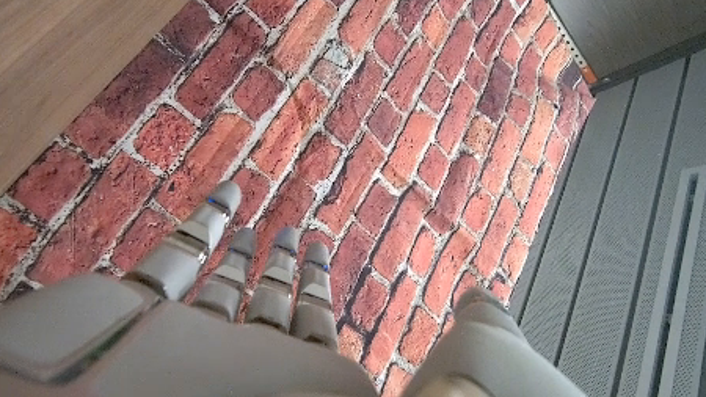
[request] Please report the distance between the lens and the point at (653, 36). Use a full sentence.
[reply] The depth of the point at (653, 36) is 77.8 inches.
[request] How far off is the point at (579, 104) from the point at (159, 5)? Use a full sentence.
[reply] The real-world distance between the point at (159, 5) and the point at (579, 104) is approximately 40.7 inches.
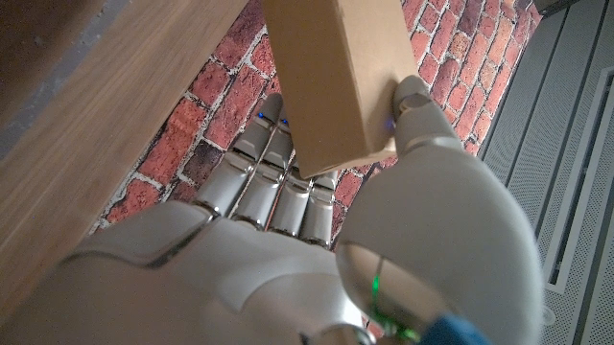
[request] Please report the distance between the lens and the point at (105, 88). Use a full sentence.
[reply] The depth of the point at (105, 88) is 9.8 inches.
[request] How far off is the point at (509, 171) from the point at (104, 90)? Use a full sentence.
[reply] The real-world distance between the point at (104, 90) and the point at (509, 171) is approximately 72.2 inches.
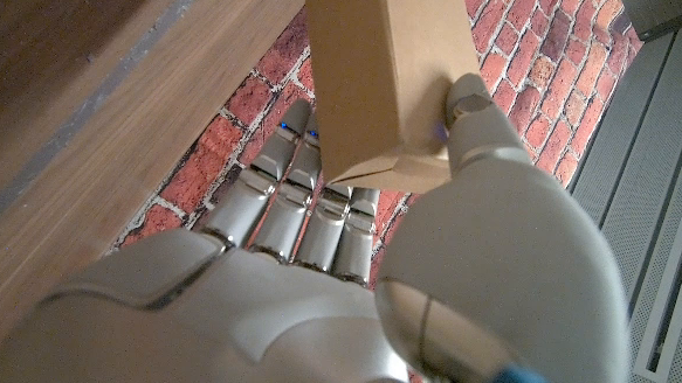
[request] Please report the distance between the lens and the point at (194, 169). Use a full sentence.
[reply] The depth of the point at (194, 169) is 18.9 inches.
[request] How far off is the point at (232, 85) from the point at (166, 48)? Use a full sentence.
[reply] The real-world distance between the point at (166, 48) and the point at (232, 85) is approximately 8.6 inches.
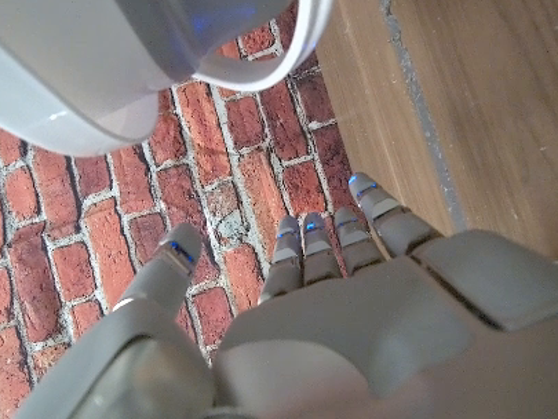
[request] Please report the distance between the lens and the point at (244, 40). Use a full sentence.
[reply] The depth of the point at (244, 40) is 21.5 inches.
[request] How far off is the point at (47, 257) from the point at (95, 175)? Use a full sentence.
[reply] The real-world distance between the point at (95, 175) and the point at (47, 257) is approximately 5.8 inches.
